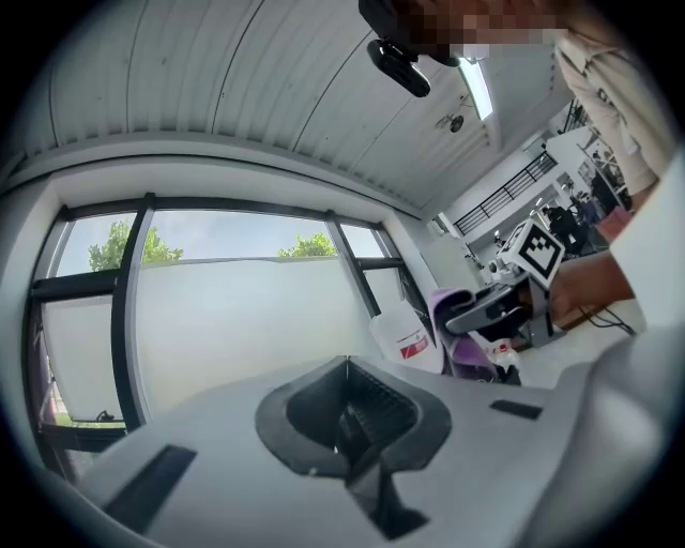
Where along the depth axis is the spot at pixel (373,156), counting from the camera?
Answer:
1.68 m.
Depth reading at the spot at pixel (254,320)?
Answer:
0.93 m.
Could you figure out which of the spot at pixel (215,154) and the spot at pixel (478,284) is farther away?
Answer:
The spot at pixel (478,284).
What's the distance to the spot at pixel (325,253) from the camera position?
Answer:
1.58 m.
